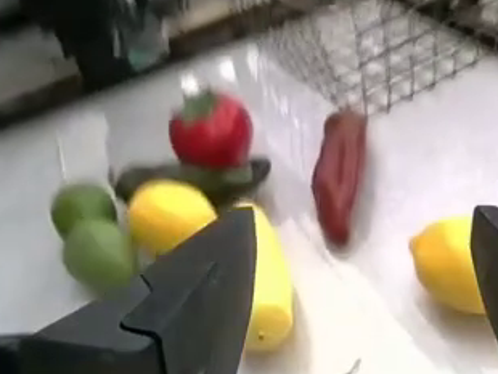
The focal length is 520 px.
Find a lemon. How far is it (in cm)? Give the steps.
Location: (449, 264)
Edge pixels: (439, 221), (451, 308)
Apparent size = √((451 - 439)² + (308 - 221)²) = 88 px
True size ≈ 4.7 cm
Distance from the camera = focal length × true size / apparent size = 520 × 4.7 / 88 = 27.8 cm
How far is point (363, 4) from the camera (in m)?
0.688
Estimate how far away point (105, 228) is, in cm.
36.4
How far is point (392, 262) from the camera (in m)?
0.337
